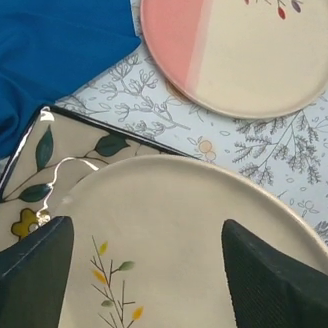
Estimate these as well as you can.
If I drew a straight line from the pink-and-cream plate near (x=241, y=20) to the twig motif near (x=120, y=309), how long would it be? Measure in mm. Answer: roughly 300 millimeters
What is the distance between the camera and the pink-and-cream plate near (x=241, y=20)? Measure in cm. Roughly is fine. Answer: Its depth is about 40 centimeters.
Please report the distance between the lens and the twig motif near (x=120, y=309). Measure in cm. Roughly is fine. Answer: Approximately 25 centimeters.
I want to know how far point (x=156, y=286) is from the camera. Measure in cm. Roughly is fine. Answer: The depth is 25 centimeters.
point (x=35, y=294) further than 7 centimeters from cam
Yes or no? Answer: Yes.
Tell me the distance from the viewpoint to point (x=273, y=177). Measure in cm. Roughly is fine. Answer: Around 37 centimeters.
